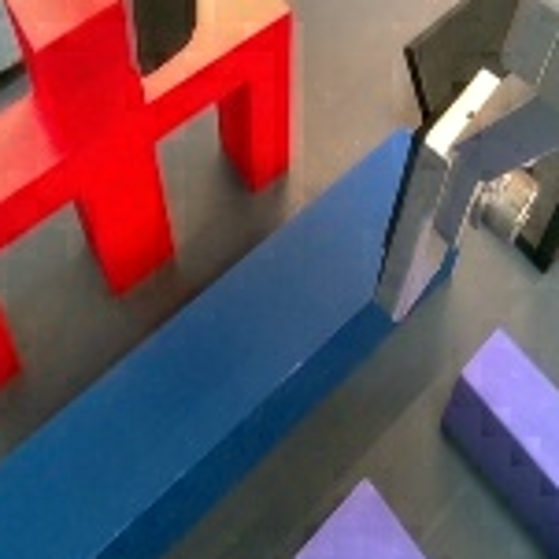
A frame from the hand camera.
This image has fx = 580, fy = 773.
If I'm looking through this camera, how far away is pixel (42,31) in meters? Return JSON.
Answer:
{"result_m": 0.164}
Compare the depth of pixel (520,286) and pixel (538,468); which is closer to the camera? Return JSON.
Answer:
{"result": "pixel (538,468)"}
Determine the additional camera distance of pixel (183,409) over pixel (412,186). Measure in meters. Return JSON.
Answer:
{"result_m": 0.065}
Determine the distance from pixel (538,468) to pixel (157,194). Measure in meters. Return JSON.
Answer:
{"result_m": 0.151}
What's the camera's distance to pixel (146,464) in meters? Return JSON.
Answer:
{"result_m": 0.176}
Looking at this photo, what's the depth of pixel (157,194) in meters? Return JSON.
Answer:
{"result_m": 0.226}
